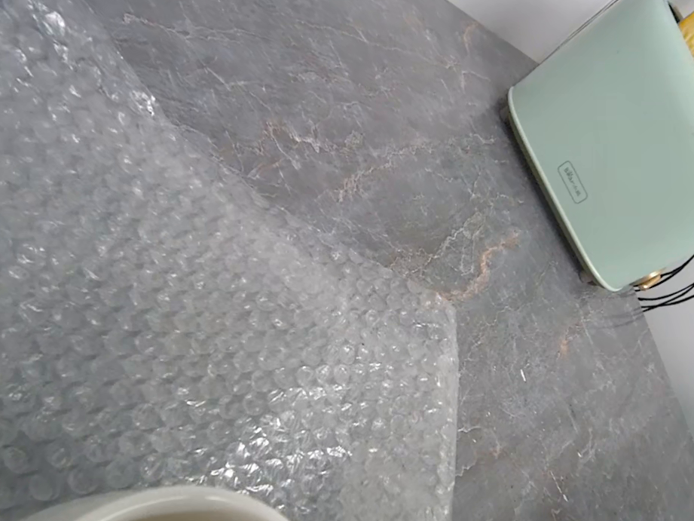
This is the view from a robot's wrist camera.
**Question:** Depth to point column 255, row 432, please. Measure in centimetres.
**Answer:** I'd say 21 cm.

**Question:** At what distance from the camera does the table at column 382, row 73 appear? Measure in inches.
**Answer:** Maybe 16 in.

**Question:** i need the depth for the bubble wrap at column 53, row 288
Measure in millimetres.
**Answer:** 191 mm, roughly.

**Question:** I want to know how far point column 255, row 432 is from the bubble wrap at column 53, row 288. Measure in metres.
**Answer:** It's about 0.09 m.

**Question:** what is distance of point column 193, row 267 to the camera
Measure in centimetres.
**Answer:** Maybe 23 cm.

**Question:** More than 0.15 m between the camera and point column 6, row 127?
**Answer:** Yes.

